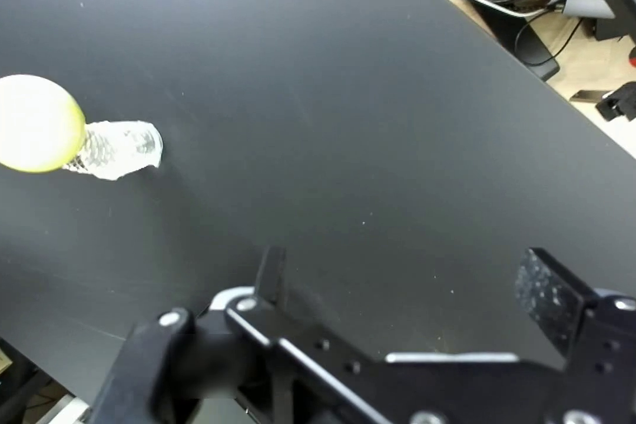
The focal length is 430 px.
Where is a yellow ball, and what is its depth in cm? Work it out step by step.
Position in the image: (27, 116)
Endpoints: (28, 75), (28, 171)
Size in the image = 171 − 75 = 96 px
Physical size ≈ 7.2 cm
Depth = focal length × physical size ÷ size in the image = 430 × 7.2 ÷ 96 = 32.2 cm
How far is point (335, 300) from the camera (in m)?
0.498
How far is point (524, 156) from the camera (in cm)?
41.2
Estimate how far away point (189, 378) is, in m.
0.111
